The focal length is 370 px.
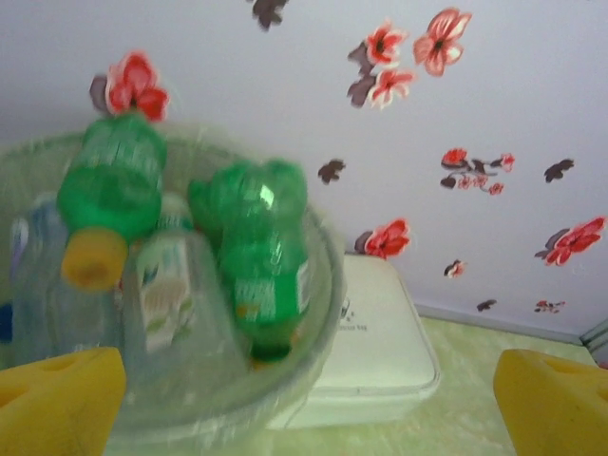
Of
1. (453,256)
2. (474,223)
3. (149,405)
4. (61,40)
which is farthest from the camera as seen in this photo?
(453,256)

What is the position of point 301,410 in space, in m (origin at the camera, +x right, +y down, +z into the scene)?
(-0.003, 0.211, 0.428)

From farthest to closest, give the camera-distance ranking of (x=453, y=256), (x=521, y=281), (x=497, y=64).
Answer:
1. (x=521, y=281)
2. (x=453, y=256)
3. (x=497, y=64)

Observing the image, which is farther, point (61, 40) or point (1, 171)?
point (61, 40)

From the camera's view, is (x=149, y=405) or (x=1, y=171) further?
(x=1, y=171)

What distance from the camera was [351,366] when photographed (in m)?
0.458

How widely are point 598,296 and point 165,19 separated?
35.35 inches

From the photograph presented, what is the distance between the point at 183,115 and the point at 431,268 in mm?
481

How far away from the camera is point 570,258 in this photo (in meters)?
0.669

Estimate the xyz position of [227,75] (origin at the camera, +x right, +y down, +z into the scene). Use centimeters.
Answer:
(-8.8, -17.5, 42.8)

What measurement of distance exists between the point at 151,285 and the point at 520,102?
0.481 metres

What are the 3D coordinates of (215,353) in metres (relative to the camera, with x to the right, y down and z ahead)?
(-0.048, 0.068, 0.200)

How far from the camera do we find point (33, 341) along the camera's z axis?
0.654 ft

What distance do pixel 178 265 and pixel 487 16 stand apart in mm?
413

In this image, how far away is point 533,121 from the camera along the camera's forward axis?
1.592ft

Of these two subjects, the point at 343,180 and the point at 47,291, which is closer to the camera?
the point at 47,291

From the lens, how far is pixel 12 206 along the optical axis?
26.8 cm

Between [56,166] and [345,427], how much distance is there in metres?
0.450

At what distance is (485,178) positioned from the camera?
0.543 metres

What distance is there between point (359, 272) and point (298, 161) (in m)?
0.199

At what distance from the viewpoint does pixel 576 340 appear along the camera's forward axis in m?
0.816

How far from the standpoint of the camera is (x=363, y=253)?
635 millimetres

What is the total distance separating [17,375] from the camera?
75mm
